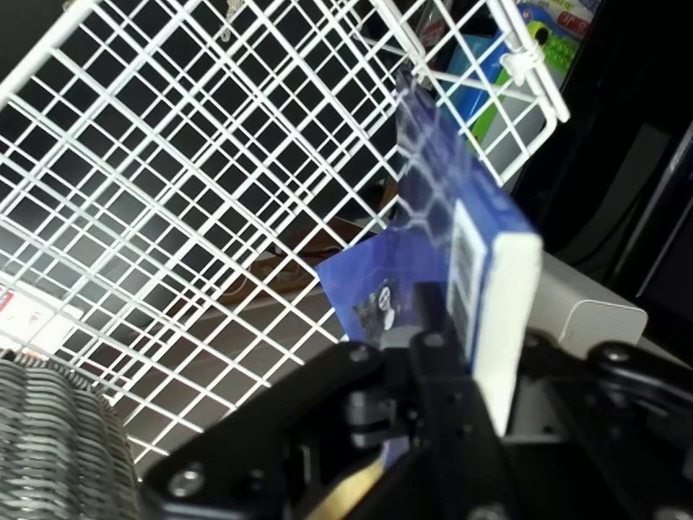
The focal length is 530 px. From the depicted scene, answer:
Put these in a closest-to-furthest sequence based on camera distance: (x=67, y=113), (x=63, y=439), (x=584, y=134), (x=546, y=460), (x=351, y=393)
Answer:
(x=546, y=460) < (x=351, y=393) < (x=63, y=439) < (x=67, y=113) < (x=584, y=134)

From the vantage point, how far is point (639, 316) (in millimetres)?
663

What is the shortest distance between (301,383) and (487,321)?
42 millimetres

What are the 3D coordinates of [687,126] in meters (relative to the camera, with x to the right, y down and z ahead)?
(0.463, -0.181, 0.716)

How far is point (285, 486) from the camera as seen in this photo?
0.087 metres

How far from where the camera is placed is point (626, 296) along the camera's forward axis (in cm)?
75.1

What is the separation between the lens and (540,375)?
107 mm

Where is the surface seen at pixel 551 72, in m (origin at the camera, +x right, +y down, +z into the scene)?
(0.323, -0.296, 0.835)

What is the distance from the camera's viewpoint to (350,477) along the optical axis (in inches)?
4.56

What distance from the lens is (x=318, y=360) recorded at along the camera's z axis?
0.386 feet

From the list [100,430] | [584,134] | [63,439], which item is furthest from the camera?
[584,134]

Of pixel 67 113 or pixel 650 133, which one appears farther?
pixel 650 133

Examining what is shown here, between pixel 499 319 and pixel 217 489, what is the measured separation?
65mm

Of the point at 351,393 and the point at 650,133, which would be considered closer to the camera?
the point at 351,393

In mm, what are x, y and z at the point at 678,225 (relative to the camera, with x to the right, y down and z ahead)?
(448, -46, 711)

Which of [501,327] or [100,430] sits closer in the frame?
[501,327]

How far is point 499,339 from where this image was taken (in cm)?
11.5

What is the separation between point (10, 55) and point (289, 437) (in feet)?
2.017

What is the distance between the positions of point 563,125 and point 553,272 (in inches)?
9.99

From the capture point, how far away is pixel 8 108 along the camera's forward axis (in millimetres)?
561

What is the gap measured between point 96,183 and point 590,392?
0.621 meters

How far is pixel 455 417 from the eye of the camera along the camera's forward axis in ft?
0.300

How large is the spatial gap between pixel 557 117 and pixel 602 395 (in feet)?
0.977
